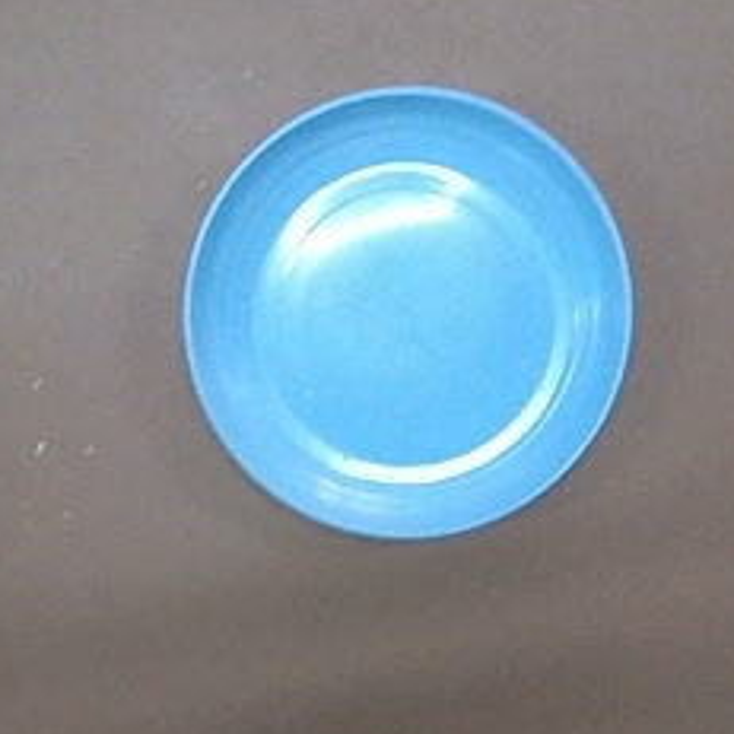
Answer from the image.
Can I get the width of the blue plate?
7.8 in
The blue plate is how far from the camera?
22.2 in
